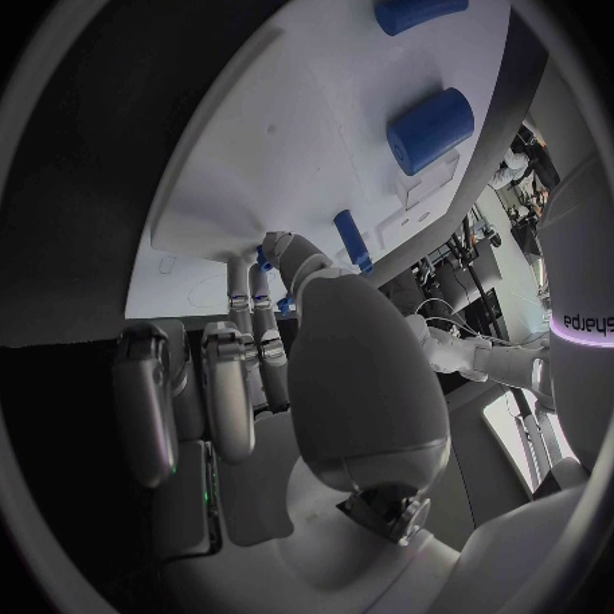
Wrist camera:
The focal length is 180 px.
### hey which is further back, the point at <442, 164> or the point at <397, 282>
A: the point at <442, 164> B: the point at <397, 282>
B

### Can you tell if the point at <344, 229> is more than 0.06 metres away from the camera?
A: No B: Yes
B

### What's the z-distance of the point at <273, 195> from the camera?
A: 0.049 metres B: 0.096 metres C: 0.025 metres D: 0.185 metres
B

